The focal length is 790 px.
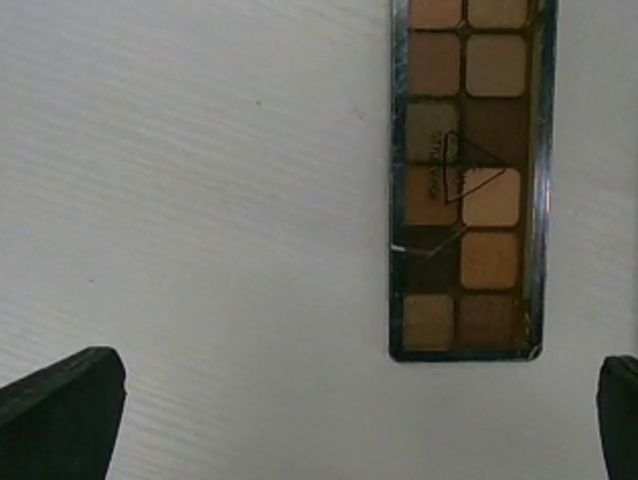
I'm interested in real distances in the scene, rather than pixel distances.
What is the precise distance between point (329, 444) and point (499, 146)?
115mm

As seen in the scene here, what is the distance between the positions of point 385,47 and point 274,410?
4.92 inches

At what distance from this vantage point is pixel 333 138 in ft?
0.844

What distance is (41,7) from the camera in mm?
253

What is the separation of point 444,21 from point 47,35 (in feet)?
0.402

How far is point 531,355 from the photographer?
0.261m

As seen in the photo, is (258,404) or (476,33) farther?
(258,404)

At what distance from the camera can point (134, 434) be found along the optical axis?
0.270 m

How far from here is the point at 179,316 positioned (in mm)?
265

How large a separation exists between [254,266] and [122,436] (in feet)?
0.241

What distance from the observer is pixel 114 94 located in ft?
0.839

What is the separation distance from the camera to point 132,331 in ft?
0.871

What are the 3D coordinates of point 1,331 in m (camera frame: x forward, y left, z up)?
(0.266, 0.103, -0.030)

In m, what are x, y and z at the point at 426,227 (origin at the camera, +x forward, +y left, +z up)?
(0.256, -0.035, 0.004)

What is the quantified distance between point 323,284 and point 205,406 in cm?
5.7

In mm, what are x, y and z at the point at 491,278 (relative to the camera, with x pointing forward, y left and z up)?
(258, -57, -13)

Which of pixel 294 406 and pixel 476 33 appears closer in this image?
pixel 476 33

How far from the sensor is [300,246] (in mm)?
262

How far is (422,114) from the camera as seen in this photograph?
0.251 m

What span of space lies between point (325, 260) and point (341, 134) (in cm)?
4.1
